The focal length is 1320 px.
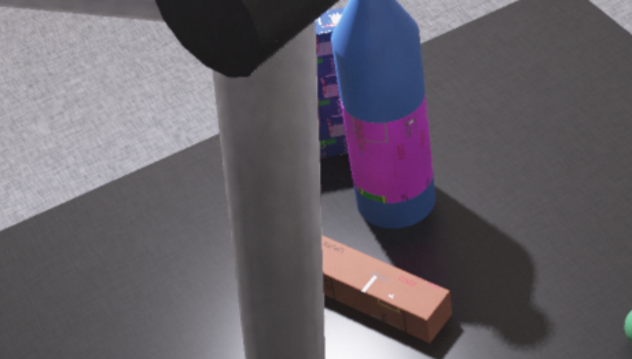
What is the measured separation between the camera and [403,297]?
1.319 metres

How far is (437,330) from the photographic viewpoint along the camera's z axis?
1.326m

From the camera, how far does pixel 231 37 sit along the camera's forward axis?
64.7 cm

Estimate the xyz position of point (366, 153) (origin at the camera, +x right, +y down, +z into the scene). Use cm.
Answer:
(5.2, -2.7, 137.0)

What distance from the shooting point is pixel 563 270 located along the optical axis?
1.365 meters

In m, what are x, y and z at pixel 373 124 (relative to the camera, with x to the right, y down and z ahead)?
(0.058, -0.055, 1.335)

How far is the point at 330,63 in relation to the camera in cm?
143.9

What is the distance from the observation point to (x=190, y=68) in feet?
9.329

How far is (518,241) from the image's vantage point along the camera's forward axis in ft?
4.598

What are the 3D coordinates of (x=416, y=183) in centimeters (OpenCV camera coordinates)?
(10.7, 0.4, 140.3)

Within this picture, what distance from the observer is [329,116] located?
149.0 cm

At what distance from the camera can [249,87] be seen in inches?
27.34
